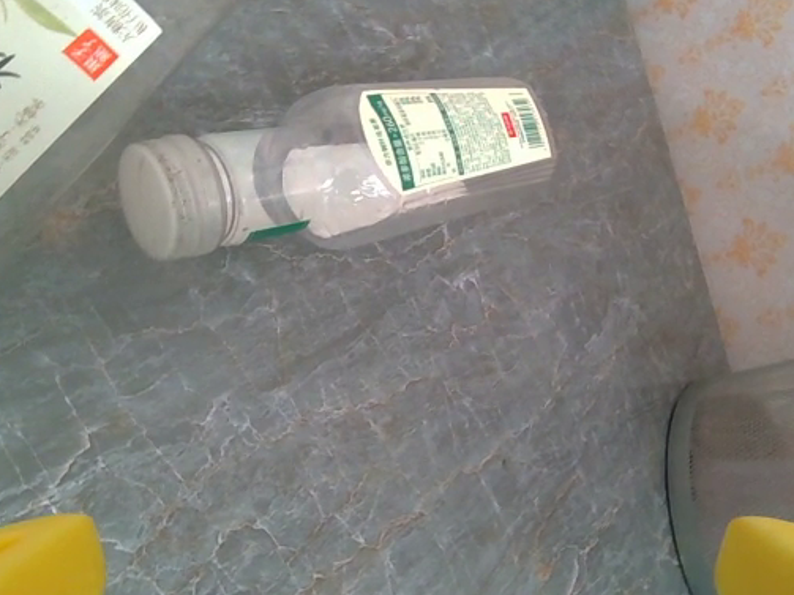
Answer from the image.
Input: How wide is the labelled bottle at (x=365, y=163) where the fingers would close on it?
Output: 0.062 metres.
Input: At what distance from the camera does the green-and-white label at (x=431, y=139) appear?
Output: 0.253 metres.
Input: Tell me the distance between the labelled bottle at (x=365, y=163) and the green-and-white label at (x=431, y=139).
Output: 0.037 metres.
